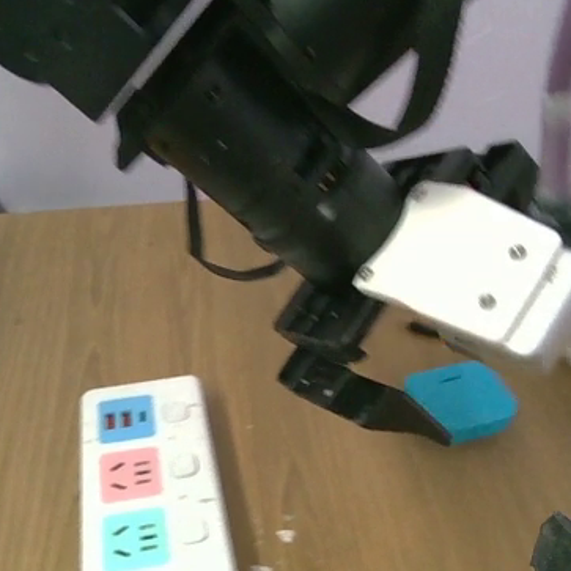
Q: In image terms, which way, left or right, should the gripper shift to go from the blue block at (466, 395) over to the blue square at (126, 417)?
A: left
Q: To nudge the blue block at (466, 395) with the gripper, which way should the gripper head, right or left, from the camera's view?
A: right
